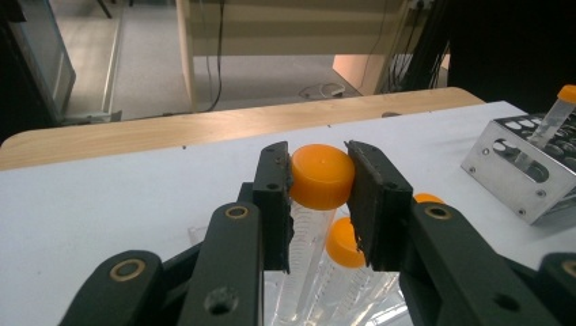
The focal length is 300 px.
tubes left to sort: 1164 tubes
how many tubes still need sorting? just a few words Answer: 1164 tubes
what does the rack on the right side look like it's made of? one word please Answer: metal
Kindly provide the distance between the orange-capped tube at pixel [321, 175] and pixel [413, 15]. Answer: 71.2 in
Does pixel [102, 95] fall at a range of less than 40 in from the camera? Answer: no
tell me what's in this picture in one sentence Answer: a black gripper is holding a clear tube by its orange cap above a white tabletop, with more orange-capped tubes below it and a rack off to the right.
